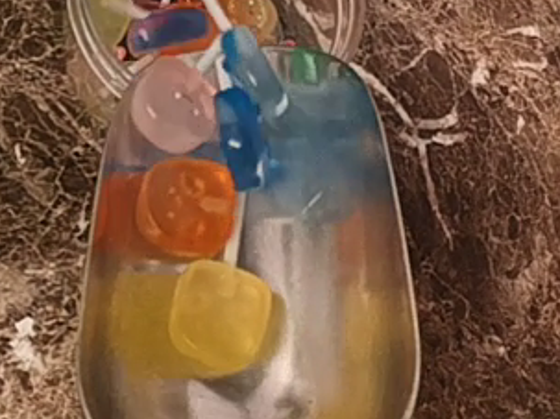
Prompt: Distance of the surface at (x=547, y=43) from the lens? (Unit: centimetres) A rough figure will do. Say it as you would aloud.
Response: Twenty-nine centimetres.

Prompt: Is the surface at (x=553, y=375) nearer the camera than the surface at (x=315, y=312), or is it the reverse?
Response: The surface at (x=315, y=312).

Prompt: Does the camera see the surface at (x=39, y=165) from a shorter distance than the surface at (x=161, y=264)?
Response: No.

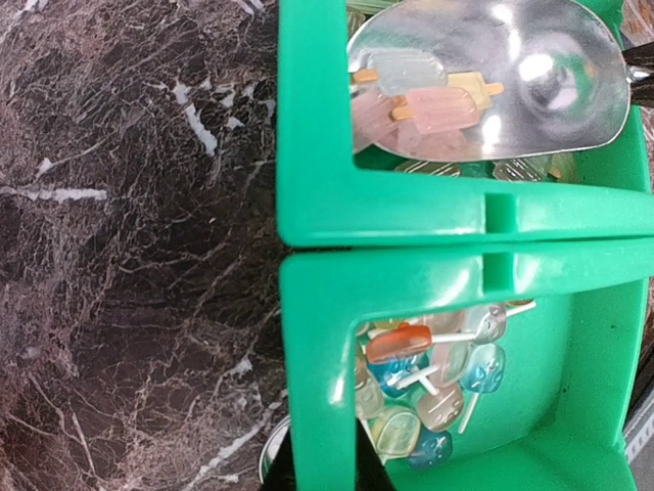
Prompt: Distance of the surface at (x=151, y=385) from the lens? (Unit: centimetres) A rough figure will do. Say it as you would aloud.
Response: Fifteen centimetres.

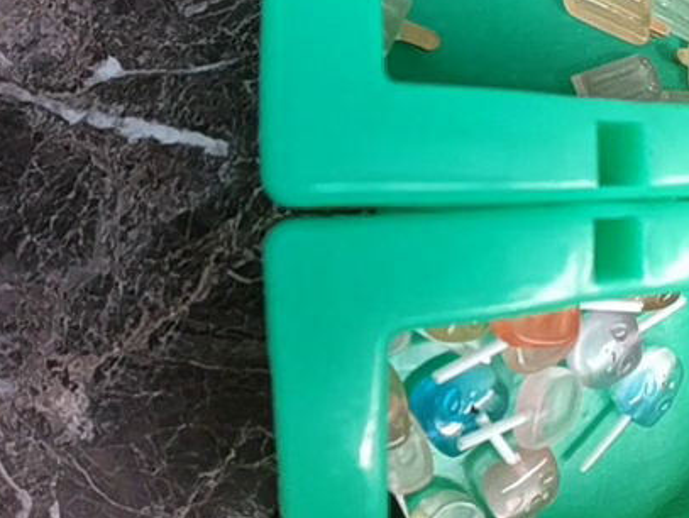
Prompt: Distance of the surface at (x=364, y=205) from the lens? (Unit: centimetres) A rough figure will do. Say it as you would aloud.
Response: Five centimetres.

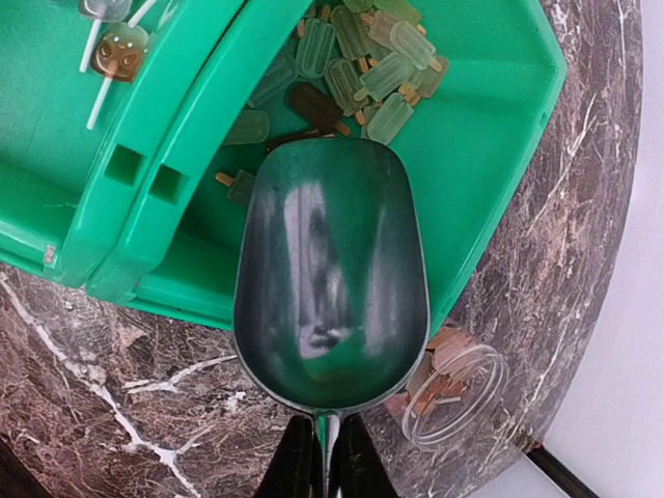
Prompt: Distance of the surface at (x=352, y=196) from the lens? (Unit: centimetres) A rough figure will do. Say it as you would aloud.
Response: Eleven centimetres.

